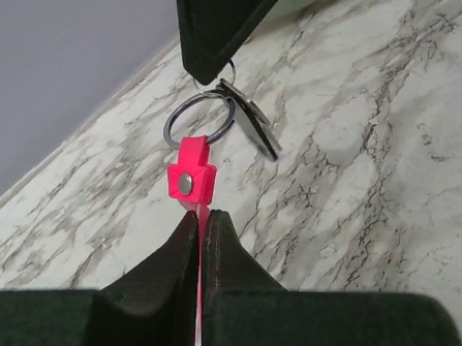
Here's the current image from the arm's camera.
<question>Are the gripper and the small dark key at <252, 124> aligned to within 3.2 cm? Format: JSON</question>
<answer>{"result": true}</answer>
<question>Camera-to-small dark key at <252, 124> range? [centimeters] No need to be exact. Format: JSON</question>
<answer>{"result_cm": 17}</answer>
